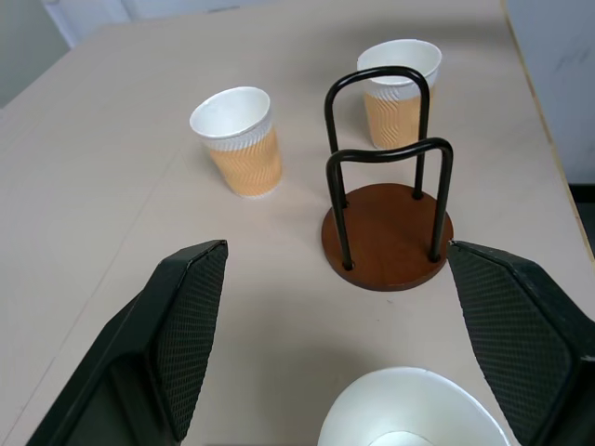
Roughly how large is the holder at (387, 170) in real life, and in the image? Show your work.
True size: about 15.2 cm
Endpoints: (387, 66), (387, 290)
Apparent size = 290 - 66 = 224 px
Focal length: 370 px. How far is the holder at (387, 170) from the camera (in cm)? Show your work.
Distance from the camera = focal length * true size / apparent size = 370 * 15.2 / 224 = 25.1 cm
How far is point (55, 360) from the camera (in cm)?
28.9
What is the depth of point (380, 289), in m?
0.268
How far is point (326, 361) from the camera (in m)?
0.247
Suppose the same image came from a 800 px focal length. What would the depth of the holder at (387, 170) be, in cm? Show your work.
Distance from the camera = focal length * true size / apparent size = 800 * 15.2 / 224 = 54.3 cm
